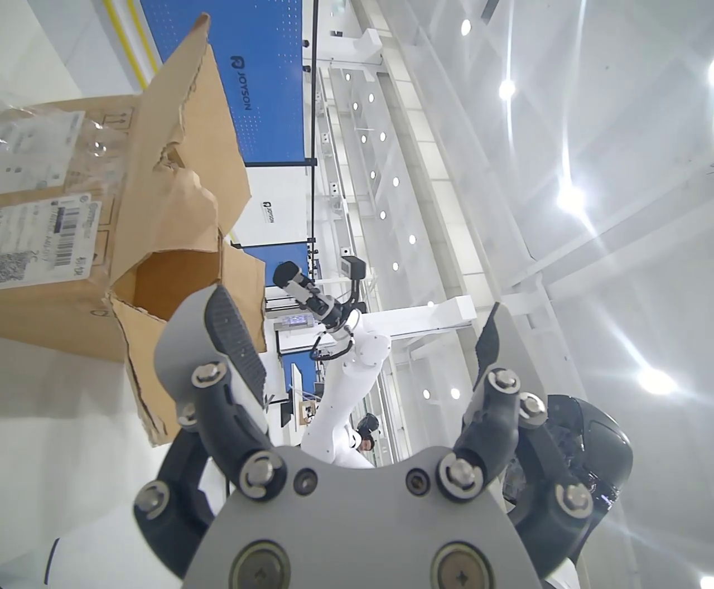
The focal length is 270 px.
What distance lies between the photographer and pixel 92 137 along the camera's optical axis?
0.242 metres

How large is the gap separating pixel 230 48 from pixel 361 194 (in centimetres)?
607.0

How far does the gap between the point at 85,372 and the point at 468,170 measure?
6.554 metres

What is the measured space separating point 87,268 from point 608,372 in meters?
5.489

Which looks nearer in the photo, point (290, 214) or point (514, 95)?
point (290, 214)

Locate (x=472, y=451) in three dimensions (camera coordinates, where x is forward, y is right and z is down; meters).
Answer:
(0.065, 0.027, 0.039)

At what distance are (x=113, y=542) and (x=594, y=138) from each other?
540.1 cm

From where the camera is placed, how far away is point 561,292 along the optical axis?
175.22 inches

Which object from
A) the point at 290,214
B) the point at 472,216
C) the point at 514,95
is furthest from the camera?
the point at 472,216

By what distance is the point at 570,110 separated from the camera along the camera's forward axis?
366.9 centimetres

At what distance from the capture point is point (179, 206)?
179 millimetres

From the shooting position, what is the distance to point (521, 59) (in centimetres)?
413.6

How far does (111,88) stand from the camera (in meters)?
1.301

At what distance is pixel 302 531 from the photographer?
0.167ft

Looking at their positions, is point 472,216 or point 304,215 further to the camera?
point 472,216

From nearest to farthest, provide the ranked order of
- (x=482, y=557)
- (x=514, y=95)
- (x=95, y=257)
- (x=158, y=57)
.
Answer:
1. (x=482, y=557)
2. (x=95, y=257)
3. (x=158, y=57)
4. (x=514, y=95)

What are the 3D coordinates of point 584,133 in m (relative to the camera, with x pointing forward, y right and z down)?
(3.594, 3.150, -2.329)

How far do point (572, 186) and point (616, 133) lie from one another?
878 millimetres

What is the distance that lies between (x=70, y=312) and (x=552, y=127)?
5.596 metres

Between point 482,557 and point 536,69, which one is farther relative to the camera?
point 536,69

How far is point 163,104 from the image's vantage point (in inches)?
8.40

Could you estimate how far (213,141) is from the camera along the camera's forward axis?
1.355 feet

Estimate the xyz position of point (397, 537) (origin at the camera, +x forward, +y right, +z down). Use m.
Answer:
(0.051, 0.006, 0.048)
